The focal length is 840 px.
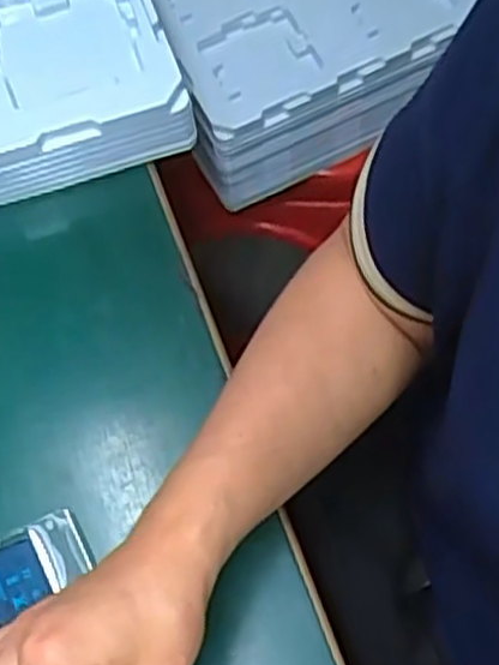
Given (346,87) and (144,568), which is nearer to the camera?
(144,568)

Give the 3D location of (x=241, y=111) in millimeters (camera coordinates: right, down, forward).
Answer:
(-5, -186, 784)

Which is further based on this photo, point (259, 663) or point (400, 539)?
point (400, 539)

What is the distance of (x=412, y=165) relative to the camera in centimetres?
37.7

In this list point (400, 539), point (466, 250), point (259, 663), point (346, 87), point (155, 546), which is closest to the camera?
point (466, 250)

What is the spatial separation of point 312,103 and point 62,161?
12.23 inches

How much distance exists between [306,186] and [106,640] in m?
0.632

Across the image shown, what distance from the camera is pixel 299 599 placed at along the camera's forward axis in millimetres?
434

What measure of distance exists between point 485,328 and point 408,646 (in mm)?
308

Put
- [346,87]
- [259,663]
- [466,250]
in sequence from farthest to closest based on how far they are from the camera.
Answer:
1. [346,87]
2. [259,663]
3. [466,250]

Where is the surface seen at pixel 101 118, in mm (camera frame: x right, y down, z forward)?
(-86, -122, 536)

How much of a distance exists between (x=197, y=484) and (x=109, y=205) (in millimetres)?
257

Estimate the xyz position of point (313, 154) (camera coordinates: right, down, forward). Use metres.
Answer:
(0.062, -0.163, 0.844)

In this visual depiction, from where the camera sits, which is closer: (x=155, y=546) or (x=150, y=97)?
(x=155, y=546)

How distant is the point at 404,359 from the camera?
461mm

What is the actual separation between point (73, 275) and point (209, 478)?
0.226 meters

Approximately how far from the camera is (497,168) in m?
0.297

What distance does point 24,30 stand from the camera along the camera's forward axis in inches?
23.01

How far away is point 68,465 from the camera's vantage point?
1.589 ft

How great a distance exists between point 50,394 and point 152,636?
0.697 ft

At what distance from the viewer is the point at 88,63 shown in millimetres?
565

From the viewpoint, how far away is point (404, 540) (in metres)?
0.507

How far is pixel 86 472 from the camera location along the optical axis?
481mm
